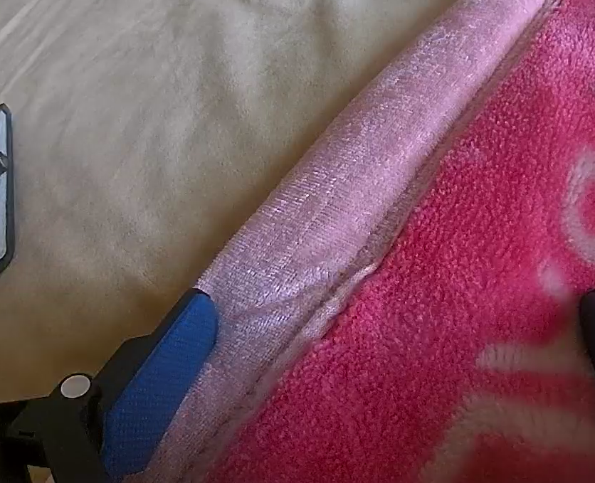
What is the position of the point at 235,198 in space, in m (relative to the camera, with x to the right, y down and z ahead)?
(-0.020, -0.014, 0.143)

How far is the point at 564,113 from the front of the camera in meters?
0.11

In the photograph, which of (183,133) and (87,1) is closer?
(183,133)

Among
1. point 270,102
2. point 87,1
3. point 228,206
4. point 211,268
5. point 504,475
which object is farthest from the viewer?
point 87,1

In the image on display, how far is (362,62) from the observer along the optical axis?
6.52 inches

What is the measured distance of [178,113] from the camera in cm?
18.0

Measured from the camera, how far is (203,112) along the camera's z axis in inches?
6.90

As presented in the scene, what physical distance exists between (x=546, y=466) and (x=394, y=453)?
0.101 feet

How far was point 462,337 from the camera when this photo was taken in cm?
9.1

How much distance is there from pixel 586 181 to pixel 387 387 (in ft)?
0.24

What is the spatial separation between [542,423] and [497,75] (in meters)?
0.11

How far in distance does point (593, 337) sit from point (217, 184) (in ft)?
0.40

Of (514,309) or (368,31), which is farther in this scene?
(368,31)

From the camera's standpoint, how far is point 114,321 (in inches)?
5.05

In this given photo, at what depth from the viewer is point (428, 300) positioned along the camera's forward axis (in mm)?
98

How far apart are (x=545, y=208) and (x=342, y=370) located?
6.4 centimetres

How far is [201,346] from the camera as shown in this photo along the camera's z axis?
0.10 m

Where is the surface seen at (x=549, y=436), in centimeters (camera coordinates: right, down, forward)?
(4.8, 4.2, 7.3)

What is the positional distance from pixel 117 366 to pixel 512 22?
0.17 m

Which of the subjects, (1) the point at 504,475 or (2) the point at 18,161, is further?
(2) the point at 18,161

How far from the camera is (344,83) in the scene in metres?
0.16

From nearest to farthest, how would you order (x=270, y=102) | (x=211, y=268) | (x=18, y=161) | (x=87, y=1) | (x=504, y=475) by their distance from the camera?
(x=504, y=475) → (x=211, y=268) → (x=270, y=102) → (x=18, y=161) → (x=87, y=1)

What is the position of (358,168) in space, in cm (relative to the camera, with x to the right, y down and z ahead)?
(1.7, -2.0, 12.0)
